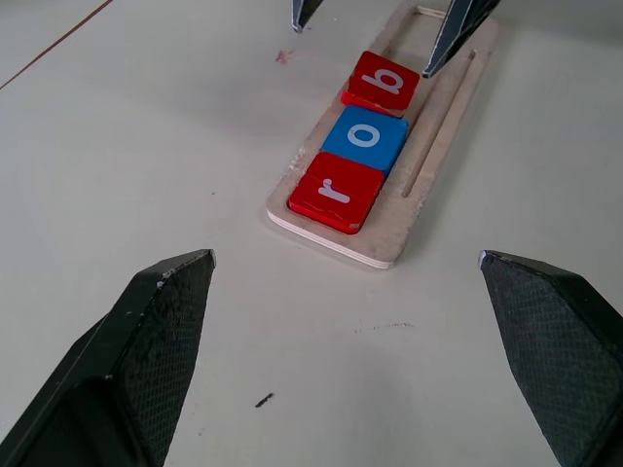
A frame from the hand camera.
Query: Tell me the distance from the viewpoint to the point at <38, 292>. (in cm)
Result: 15.1 cm.
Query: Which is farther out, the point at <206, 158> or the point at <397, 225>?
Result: The point at <206, 158>.
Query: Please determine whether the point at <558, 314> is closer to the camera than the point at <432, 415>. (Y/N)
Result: Y.
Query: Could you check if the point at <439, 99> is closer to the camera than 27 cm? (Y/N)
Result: Y.
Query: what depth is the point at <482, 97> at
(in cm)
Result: 19.8 cm.
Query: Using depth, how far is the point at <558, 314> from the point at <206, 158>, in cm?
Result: 15.7 cm.
